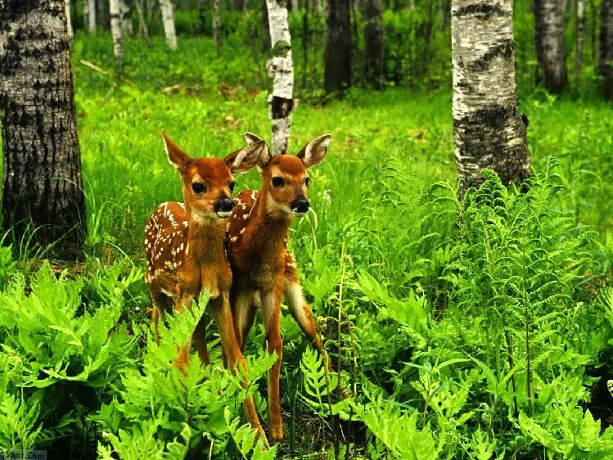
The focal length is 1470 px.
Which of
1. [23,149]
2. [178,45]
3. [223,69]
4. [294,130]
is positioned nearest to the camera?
[23,149]

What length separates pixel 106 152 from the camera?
14.1 m

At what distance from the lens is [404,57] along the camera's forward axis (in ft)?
120

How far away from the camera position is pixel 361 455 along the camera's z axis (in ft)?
21.0

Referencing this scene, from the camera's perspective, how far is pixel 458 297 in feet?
27.4

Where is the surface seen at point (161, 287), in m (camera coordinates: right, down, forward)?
(-0.64, 0.26, 6.50)

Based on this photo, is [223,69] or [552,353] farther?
[223,69]

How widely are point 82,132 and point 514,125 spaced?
25.4 feet

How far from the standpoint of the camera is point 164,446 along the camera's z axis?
519 cm

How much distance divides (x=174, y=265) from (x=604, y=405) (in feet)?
8.86

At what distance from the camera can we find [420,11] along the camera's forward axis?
39781 millimetres

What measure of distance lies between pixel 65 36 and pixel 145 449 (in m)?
5.94

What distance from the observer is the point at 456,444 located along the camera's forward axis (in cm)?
585

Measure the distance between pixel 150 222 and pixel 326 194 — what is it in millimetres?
4891

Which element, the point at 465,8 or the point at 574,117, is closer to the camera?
the point at 465,8

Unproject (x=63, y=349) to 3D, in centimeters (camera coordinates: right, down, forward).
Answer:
(-100, 49, 607)

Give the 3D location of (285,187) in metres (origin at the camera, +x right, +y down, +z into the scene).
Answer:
(-0.08, -0.17, 5.83)

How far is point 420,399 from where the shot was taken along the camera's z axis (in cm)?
665

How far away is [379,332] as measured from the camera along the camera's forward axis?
7.58m

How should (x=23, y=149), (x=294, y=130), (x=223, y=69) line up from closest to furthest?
(x=23, y=149) < (x=294, y=130) < (x=223, y=69)

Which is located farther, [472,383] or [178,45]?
[178,45]

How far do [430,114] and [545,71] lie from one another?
643cm

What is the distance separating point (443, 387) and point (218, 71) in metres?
32.6
